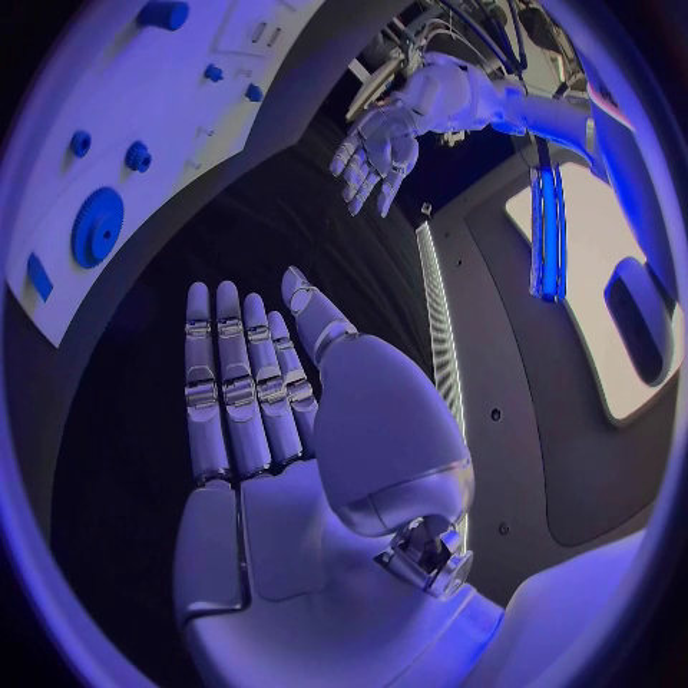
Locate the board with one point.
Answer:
(144, 88)

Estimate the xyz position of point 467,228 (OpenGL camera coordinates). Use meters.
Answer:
(1.584, 1.135, -1.907)

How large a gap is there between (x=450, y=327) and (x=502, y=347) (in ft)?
1.762

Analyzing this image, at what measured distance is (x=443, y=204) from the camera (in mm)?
2484

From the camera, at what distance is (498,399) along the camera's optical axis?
41.09 inches

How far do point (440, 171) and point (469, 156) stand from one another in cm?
47.6

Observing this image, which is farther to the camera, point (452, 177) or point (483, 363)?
point (452, 177)

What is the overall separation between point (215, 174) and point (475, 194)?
310.6 cm

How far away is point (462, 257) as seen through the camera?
1.837 m

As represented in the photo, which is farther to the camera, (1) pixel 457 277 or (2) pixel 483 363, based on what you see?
(1) pixel 457 277

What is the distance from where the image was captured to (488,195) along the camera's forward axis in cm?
178.7

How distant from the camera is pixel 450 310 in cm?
170.3

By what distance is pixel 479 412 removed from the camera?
1115 millimetres

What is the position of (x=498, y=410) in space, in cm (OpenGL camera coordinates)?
(107.2, -36.1, -101.4)

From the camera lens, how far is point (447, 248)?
2.093m

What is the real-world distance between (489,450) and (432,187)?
288.4 centimetres

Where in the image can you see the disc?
(98, 225)

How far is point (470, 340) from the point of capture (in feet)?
4.589

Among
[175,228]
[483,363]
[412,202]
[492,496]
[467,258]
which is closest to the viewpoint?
[175,228]
